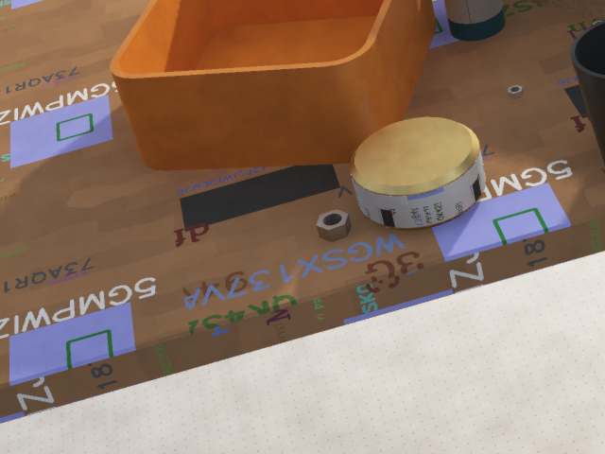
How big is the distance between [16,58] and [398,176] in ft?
1.534

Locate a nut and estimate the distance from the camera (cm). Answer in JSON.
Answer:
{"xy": [334, 225], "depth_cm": 96.2}

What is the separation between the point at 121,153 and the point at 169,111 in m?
0.084

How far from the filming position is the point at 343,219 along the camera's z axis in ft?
3.165

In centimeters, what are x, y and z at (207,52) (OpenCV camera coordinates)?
(-7.6, -14.0, 120.5)

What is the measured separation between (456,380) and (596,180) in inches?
32.33

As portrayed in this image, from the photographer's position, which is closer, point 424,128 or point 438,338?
point 424,128

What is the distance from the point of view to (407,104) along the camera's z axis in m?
1.076

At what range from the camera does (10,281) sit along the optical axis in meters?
1.013

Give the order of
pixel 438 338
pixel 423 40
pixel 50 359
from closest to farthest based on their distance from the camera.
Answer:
pixel 50 359 → pixel 423 40 → pixel 438 338

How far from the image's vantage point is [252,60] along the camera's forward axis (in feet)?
3.863

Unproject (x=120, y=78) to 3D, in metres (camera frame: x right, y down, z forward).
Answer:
(-0.127, -0.103, 1.044)

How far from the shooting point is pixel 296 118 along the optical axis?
40.23 inches

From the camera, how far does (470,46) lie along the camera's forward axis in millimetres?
1123

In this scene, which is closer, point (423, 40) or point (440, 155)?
point (440, 155)

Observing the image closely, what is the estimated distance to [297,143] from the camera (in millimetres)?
1035

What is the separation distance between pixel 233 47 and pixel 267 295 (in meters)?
0.326

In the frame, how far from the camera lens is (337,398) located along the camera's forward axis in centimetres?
177.0
